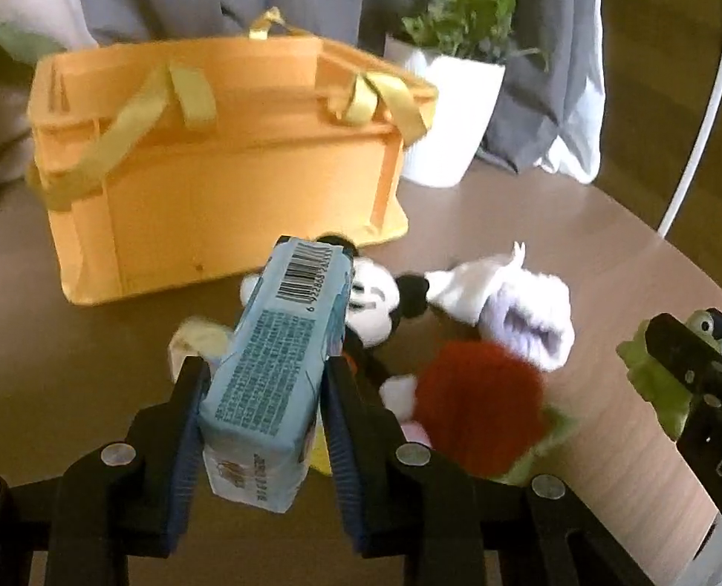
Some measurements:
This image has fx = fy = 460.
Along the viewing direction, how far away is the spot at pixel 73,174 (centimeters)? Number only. 20.5
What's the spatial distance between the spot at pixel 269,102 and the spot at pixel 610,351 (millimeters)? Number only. 337
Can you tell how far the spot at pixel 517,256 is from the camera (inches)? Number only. 12.7
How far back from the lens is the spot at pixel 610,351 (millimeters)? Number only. 356
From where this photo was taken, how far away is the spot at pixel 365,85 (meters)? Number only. 0.276
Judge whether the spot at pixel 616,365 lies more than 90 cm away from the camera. No.
